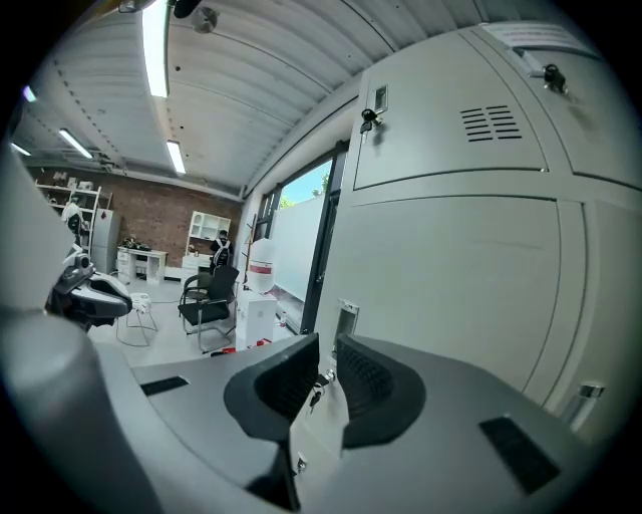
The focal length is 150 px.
**The spot at 220,252 further away than the spot at 228,187?**
No

**How much farther away does the spot at 448,193 sit than the spot at 456,334?**
2.4 cm

**What's the z-distance of the spot at 385,192 from the camera?**
20.4 cm

**what depth is the spot at 392,234 at**
18.8 cm

**Find the distance between the spot at 289,290 and the camera.**
204.1 cm

